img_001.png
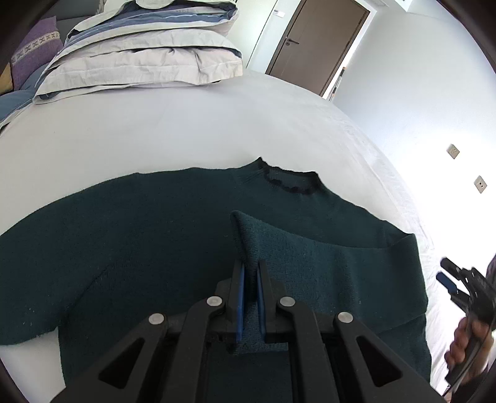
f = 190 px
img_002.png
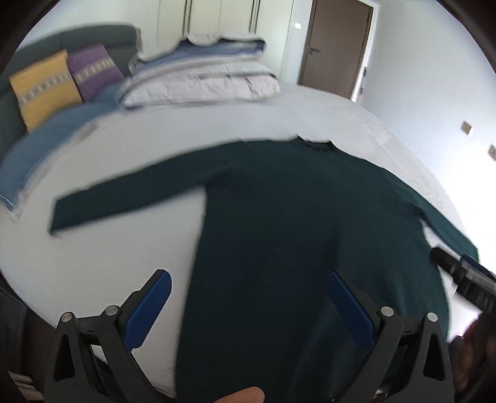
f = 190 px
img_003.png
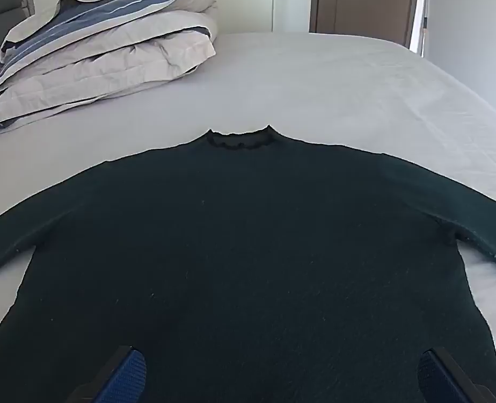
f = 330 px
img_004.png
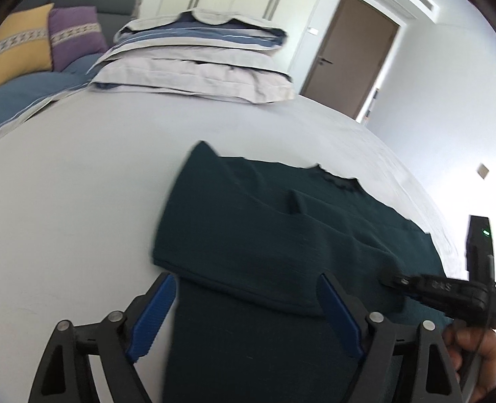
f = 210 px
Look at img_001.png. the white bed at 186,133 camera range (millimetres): 276
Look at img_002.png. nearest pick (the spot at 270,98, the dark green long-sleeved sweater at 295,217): dark green long-sleeved sweater at 295,217
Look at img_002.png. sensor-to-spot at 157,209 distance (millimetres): 276
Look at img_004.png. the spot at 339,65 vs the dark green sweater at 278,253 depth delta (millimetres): 1805
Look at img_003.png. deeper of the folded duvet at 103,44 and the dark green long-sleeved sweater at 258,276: folded duvet
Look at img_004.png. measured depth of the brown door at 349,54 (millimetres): 1871
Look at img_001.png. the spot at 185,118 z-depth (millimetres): 306
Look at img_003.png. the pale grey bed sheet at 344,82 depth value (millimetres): 737
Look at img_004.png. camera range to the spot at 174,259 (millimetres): 168
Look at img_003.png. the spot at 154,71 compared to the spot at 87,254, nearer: spot at 87,254
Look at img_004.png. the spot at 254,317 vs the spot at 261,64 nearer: spot at 254,317
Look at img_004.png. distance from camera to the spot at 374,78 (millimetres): 1997
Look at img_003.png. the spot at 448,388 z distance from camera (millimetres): 76
